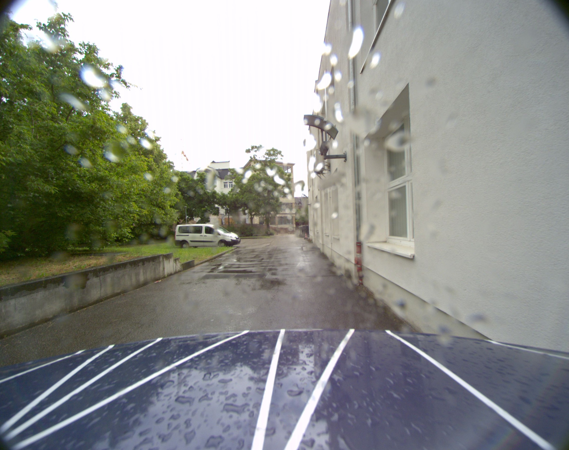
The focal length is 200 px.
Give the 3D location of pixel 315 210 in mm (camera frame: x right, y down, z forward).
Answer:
(2107, -985, 13700)

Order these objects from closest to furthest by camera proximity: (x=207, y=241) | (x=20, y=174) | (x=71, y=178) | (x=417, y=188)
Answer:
(x=417, y=188), (x=20, y=174), (x=71, y=178), (x=207, y=241)

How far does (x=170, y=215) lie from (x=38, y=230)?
15775 millimetres

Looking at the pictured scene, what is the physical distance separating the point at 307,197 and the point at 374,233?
44.5 feet

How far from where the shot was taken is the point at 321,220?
10.3 meters

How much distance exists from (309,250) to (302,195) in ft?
21.5

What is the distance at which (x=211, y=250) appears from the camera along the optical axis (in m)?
13.7

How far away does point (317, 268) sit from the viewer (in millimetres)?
7827

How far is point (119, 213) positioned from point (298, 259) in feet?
23.8

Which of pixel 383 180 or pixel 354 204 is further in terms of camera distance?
pixel 354 204

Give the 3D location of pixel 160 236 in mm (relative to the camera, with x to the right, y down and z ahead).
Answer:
(-17481, 1686, 28918)

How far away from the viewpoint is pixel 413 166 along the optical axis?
2.53 metres

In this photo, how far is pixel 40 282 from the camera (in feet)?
12.3

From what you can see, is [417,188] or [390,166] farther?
[390,166]

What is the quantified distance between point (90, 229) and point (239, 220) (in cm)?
5865

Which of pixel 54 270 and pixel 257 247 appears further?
pixel 257 247

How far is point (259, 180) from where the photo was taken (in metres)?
30.2

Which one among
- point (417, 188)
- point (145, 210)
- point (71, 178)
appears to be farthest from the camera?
point (145, 210)

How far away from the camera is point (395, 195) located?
3899mm

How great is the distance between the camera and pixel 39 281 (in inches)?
153

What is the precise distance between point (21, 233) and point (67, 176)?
1.82m

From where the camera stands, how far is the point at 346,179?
212 inches

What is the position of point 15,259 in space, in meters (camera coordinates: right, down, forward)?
(-7.69, 1.00, 5.82)
